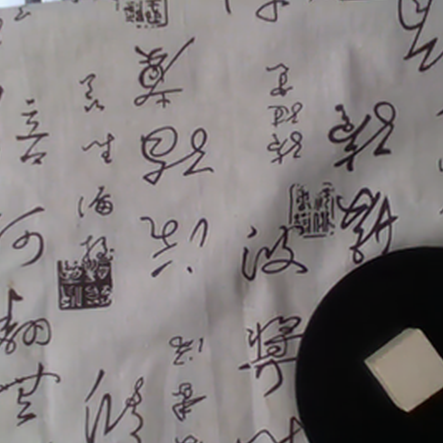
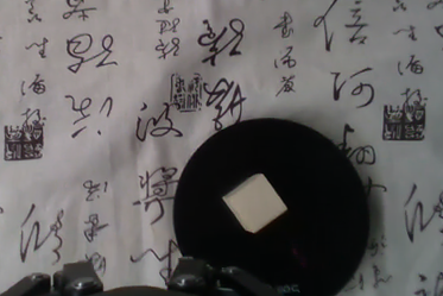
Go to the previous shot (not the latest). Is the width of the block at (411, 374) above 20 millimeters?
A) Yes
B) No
A)
